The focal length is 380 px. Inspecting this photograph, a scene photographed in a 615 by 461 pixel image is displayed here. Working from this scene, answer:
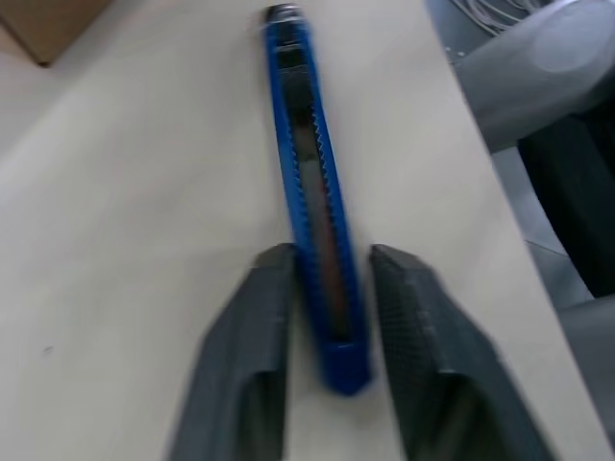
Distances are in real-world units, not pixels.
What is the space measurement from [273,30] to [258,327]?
94mm

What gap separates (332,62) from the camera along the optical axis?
0.117 metres

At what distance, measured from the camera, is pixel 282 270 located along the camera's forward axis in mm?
78

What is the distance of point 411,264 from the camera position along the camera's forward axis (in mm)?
79

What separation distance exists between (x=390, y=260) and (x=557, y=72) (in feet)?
0.883

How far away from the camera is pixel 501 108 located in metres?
0.299

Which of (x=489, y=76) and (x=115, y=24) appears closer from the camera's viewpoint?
(x=115, y=24)

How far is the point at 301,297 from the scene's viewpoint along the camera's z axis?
0.300 feet

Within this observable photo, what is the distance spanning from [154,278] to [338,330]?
4.7cm

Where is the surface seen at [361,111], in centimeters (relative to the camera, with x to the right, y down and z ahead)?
(1.7, -3.6, 11.2)

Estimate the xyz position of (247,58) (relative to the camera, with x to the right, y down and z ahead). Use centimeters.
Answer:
(-1.8, -5.3, 11.5)

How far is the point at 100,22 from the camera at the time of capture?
0.393 ft

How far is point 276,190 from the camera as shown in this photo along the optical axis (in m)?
0.101

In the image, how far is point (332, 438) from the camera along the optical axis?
8.6cm

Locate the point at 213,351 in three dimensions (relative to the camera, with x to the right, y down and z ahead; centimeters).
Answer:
(-1.5, 2.0, 6.3)

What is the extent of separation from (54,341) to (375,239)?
0.083 metres

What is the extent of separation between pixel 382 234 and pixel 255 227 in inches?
1.34

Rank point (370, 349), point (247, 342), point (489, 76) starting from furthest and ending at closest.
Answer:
point (489, 76)
point (370, 349)
point (247, 342)

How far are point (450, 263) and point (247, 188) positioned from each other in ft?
0.189

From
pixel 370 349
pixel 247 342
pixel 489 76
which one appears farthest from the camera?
pixel 489 76

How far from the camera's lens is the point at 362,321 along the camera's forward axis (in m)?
0.090

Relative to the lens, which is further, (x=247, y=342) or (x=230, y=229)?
(x=230, y=229)
